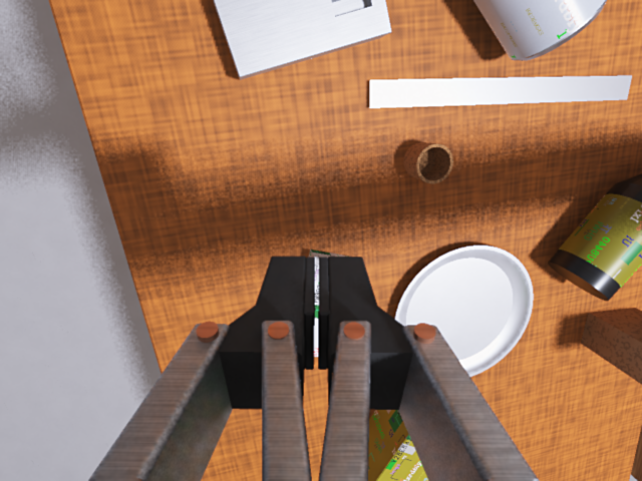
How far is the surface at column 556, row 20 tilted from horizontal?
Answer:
~34 deg
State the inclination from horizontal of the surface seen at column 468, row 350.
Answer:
~0 deg
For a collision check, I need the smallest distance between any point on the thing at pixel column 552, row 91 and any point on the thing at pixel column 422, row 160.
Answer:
~2.8cm
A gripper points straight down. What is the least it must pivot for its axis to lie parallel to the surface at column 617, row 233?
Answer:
~39 deg
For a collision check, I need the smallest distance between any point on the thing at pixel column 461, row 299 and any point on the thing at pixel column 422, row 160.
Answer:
~7.0cm
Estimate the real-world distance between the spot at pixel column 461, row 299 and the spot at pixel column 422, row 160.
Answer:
~14.3cm
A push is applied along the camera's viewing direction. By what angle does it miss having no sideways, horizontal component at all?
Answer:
~22 deg
